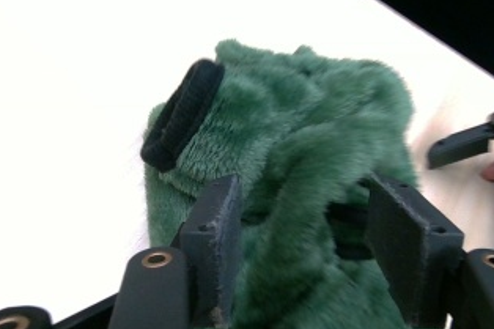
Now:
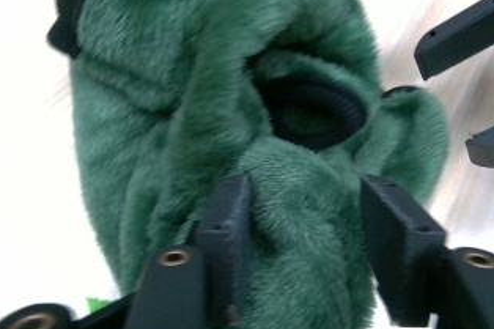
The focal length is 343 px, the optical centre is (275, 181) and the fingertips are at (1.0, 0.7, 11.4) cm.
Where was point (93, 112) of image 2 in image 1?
[173, 217]
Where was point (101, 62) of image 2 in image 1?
[191, 179]
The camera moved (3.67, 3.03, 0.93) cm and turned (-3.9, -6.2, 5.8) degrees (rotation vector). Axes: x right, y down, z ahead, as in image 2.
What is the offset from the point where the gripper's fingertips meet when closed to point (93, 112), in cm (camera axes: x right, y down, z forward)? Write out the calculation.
Same point in image 1: (173, 217)
Lens distortion: small
Without the rotation = (173, 217) rotated by (3.9, 6.2, -5.8) degrees = (216, 201)
Parallax in x = 216 - 93 = 123 px
Pixels from centre = 216 - 275 = -59 px
Depth = (focal length * move right - pixels from centre * move ahead) / parallax = (343 * 3.67 - (-59) * 0.93) / 123 = (1258.81 - (-54.87)) / 123 = 1313.68 / 123 = 10.7 cm
Right of the camera = (x - centre x) * depth / focal length = (93 - 275) * 10.7 / 343 = -5.7 cm
Down from the camera = (y - centre y) * depth / focal length = (112 - 181) * 10.7 / 343 = -2.2 cm
Offset = (right, down, depth) - fingertips = (-5.7, -2.2, 10.7) - (1.0, 0.7, 11.4) = (-6.7, -2.9, -0.7) cm
Between the fingers? no
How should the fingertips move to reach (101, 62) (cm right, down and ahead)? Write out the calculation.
Same point in image 1: (191, 179)
Lens distortion: small
Without the rotation = (191, 179) rotated by (3.9, 6.2, -5.8) degrees = (228, 162)
Parallax in x = 228 - 101 = 127 px
Pixels from centre = 228 - 275 = -47 px
Depth = (focal length * move right - pixels from centre * move ahead) / parallax = (343 * 3.67 - (-47) * 0.93) / 127 = (1258.81 - (-43.71)) / 127 = 1302.52 / 127 = 10.3 cm
Right of the camera = (x - centre x) * depth / focal length = (101 - 275) * 10.3 / 343 = -5.2 cm
Down from the camera = (y - centre y) * depth / focal length = (62 - 181) * 10.3 / 343 = -3.6 cm
Offset = (right, down, depth) - fingertips = (-5.2, -3.6, 10.3) - (1.0, 0.7, 11.4) = (-6.2, -4.3, -1.1) cm
Between the fingers? no
